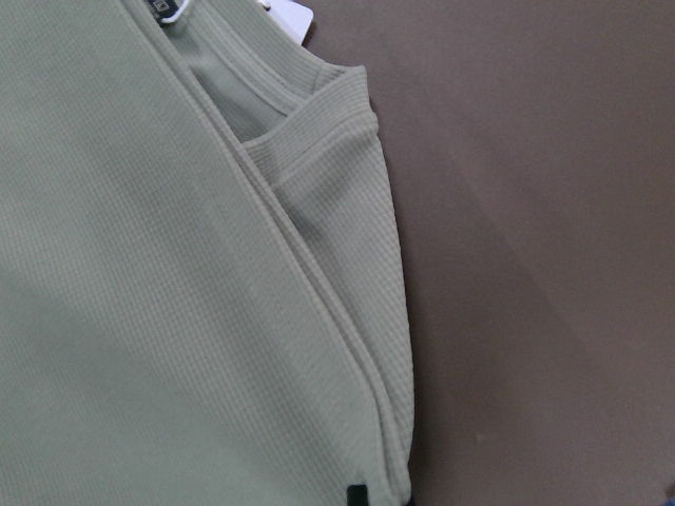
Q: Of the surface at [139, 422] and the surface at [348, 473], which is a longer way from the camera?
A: the surface at [139, 422]
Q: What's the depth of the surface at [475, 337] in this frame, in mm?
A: about 187 millimeters
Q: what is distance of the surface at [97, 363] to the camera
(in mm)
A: about 205 millimeters
